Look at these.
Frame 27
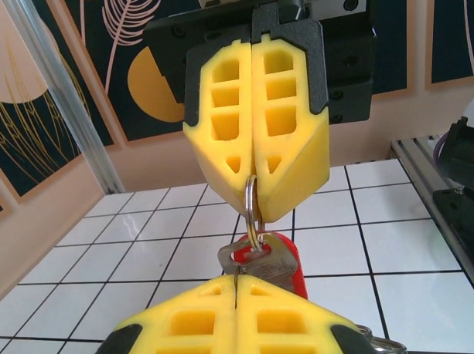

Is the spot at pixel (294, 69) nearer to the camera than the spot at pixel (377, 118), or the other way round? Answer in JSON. {"estimate": "spot at pixel (294, 69)"}
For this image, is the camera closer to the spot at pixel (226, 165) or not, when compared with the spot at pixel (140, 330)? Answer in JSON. {"estimate": false}
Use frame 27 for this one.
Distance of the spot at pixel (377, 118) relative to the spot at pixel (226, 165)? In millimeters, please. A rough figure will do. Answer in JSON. {"estimate_mm": 639}
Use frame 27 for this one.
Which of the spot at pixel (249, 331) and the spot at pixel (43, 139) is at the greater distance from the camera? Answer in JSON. {"estimate": "spot at pixel (43, 139)"}
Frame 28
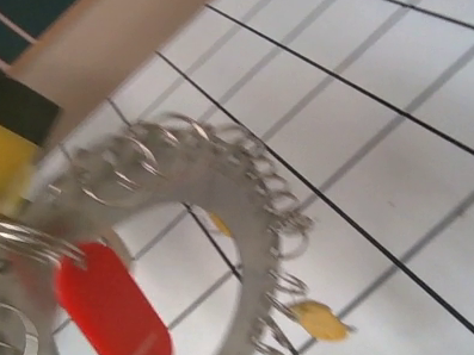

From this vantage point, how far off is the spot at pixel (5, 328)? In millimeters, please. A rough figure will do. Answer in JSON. {"estimate_mm": 130}
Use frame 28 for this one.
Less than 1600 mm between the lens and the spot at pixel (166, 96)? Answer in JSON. {"estimate": true}
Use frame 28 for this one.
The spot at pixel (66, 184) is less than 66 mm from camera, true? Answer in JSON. {"estimate": false}
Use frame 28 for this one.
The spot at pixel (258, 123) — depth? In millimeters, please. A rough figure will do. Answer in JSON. {"estimate_mm": 506}
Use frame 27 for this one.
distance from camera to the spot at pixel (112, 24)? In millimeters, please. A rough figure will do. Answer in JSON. {"estimate_mm": 658}
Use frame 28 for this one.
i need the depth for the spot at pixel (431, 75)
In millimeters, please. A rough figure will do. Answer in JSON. {"estimate_mm": 424}
